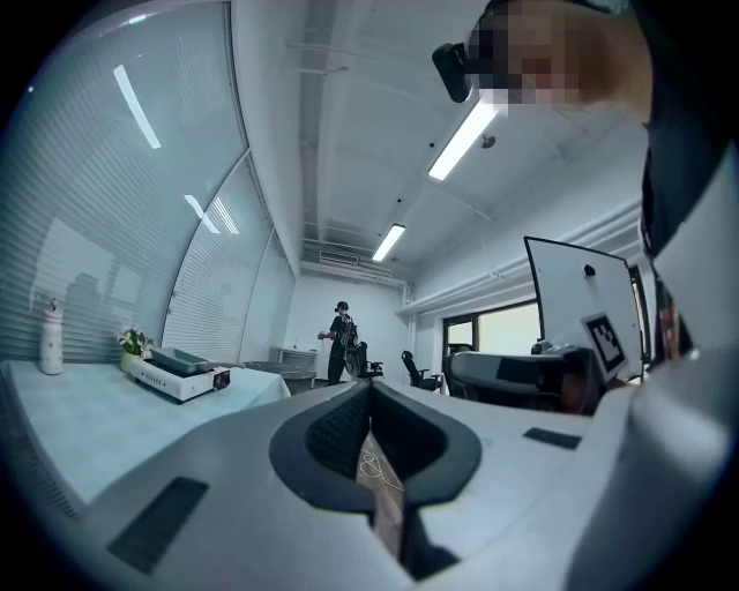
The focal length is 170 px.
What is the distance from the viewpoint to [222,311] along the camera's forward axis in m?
1.202

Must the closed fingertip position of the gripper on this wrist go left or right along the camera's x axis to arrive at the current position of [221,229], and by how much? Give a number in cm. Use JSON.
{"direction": "left", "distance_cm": 109.7}

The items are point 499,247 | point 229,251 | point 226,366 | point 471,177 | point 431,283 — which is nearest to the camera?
point 226,366

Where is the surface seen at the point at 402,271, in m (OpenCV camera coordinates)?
(0.884, -0.617, 4.631)

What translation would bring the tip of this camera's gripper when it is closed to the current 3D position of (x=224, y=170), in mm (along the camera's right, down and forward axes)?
(-989, -898, 714)

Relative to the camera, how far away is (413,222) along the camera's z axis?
3.073 m

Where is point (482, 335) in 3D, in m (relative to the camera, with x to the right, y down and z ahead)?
(2.125, 0.771, 2.927)

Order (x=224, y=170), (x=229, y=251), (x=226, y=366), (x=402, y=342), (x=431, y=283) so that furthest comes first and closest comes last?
1. (x=402, y=342)
2. (x=431, y=283)
3. (x=229, y=251)
4. (x=224, y=170)
5. (x=226, y=366)

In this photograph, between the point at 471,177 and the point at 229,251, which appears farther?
the point at 471,177

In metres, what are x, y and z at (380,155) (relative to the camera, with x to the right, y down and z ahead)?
(0.147, -1.892, 1.993)

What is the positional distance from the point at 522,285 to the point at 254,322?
3.606 metres

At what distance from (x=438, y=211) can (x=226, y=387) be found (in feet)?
11.035

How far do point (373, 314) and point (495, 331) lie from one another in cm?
279.2

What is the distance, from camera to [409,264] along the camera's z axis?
453.2 cm

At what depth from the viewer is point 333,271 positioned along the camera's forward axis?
4.137 m

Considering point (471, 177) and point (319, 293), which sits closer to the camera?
point (471, 177)

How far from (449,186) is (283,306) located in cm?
357.6

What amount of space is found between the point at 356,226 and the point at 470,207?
2222 mm

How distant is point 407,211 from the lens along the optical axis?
8.762ft

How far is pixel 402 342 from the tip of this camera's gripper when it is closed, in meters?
4.600

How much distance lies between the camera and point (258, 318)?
2016 mm

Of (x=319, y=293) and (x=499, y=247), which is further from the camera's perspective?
(x=319, y=293)

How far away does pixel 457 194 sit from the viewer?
2.334 m

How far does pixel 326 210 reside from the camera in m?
2.991

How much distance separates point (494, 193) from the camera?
214.5 cm

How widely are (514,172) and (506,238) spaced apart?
0.972 m

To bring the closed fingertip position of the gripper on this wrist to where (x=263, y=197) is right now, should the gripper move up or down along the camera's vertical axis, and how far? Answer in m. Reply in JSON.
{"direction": "up", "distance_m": 1.054}
